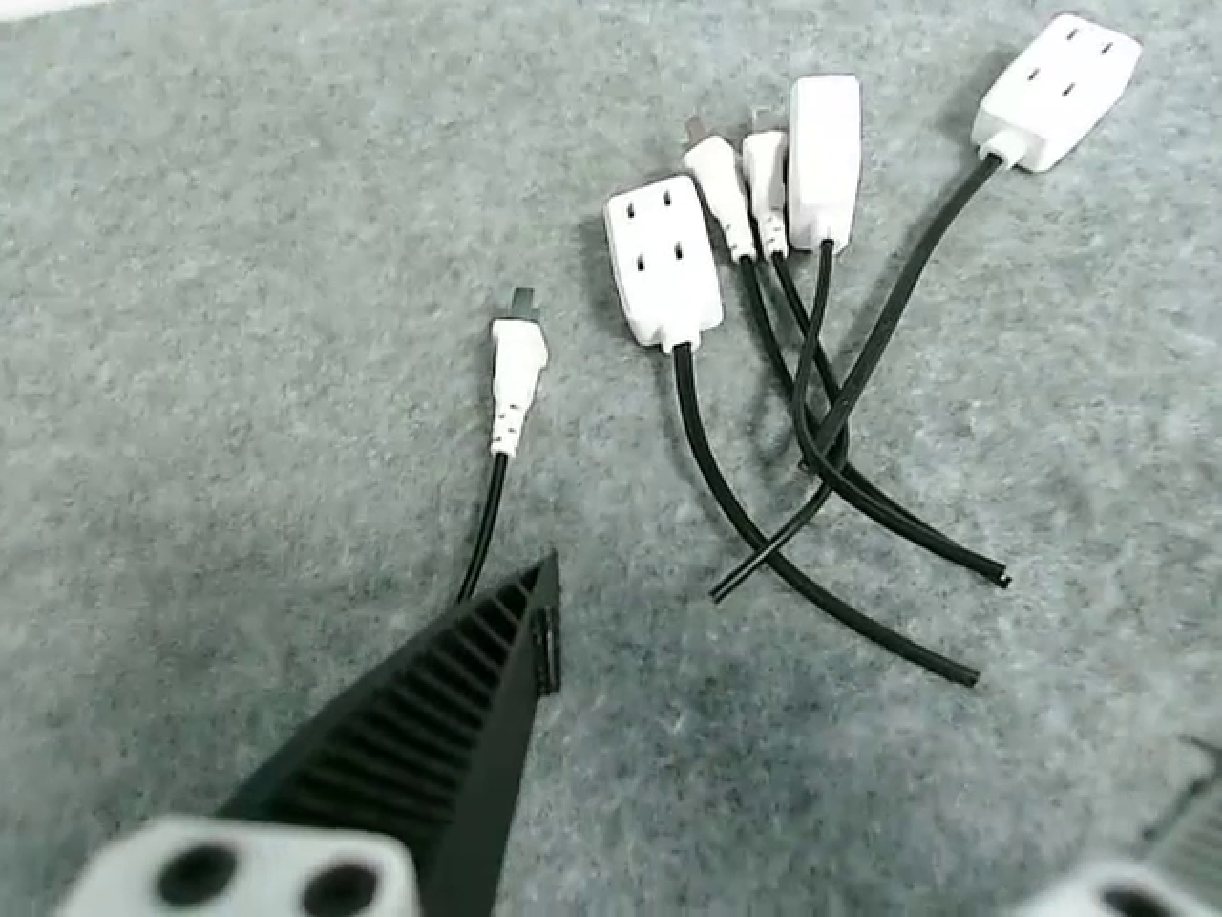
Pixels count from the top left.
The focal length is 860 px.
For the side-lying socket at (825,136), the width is 2.1 cm.
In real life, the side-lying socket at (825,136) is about 5.1 cm long.
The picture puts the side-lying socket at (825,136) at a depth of 25.5 cm.
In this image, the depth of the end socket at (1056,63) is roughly 26.9 cm.
